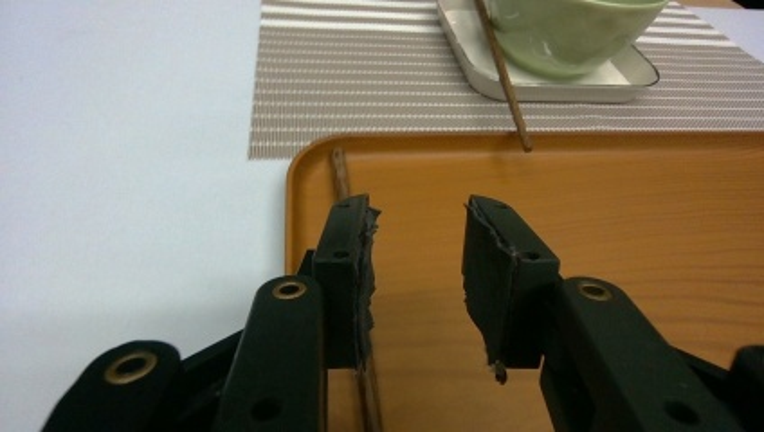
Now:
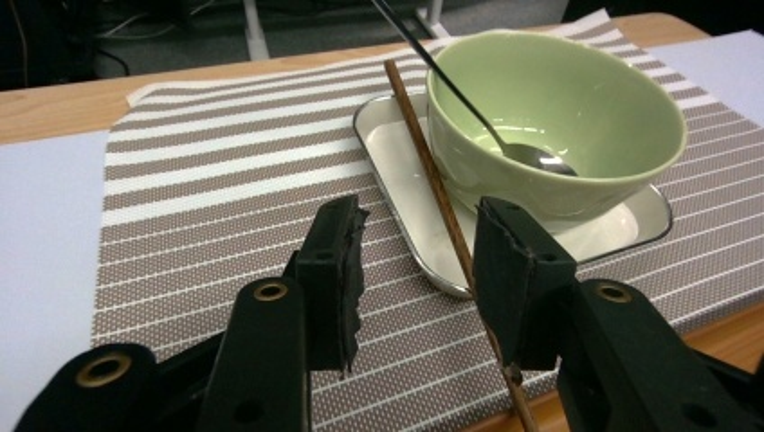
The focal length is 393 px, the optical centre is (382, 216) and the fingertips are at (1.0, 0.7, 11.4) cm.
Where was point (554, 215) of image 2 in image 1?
[582, 51]
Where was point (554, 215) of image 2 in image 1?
[582, 51]
